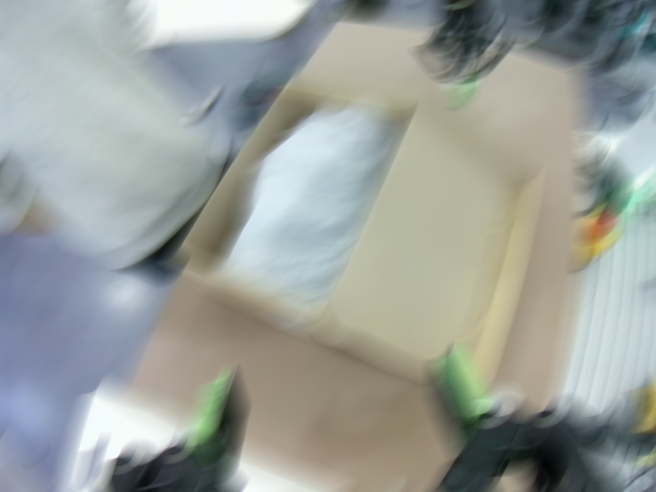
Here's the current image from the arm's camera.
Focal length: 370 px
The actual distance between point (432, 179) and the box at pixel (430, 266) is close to 118 mm.
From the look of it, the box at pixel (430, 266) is 451 mm from the camera.
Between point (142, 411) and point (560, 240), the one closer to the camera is point (142, 411).
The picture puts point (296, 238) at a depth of 457 mm.
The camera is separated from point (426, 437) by 426 mm.
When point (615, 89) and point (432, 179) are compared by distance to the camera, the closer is point (432, 179).
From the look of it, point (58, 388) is 1579 mm from the camera.
